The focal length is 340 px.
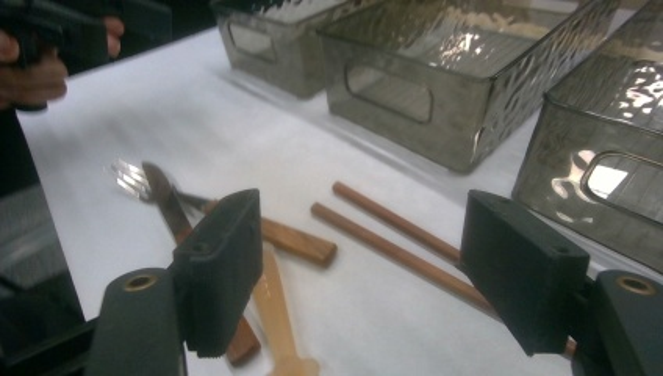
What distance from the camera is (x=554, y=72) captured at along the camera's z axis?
27.5cm

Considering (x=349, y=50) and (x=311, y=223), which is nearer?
(x=311, y=223)

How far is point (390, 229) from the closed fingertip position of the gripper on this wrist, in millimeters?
115

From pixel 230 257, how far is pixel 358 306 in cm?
13.0

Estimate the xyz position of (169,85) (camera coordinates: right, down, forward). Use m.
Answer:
(-0.197, -0.125, 0.413)

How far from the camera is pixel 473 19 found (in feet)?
1.40

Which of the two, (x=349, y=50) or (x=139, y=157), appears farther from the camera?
(x=139, y=157)

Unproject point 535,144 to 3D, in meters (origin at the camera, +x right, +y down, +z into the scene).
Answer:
(0.117, -0.025, 0.194)

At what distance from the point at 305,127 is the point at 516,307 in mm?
263

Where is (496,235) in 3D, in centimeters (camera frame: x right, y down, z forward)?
(4.0, 1.2, 8.2)

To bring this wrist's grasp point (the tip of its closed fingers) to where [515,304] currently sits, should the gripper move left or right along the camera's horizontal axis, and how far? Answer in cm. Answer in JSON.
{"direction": "right", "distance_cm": 3.2}

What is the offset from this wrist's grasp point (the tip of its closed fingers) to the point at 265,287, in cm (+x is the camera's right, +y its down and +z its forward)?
(-4.4, 4.6, 6.9)

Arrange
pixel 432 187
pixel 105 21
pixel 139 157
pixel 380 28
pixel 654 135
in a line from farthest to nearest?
pixel 380 28 > pixel 139 157 > pixel 105 21 > pixel 432 187 > pixel 654 135

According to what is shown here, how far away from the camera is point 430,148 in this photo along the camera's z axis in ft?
0.83

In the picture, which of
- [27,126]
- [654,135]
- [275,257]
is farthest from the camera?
[27,126]

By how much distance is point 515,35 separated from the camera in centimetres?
40.3

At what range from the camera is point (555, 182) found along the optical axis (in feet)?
0.63

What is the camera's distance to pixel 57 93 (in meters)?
0.30

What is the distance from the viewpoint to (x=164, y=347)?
0.157 ft

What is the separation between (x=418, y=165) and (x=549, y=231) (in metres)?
0.19

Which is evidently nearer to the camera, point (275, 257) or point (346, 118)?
point (275, 257)

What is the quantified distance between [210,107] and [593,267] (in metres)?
0.35

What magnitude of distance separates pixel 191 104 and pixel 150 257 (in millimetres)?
205

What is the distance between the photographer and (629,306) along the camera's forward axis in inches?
2.19

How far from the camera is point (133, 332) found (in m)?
0.05

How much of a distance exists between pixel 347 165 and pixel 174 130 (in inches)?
7.32

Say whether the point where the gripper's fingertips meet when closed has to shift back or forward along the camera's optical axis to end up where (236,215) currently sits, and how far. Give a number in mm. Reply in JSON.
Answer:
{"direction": "back", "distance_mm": 32}
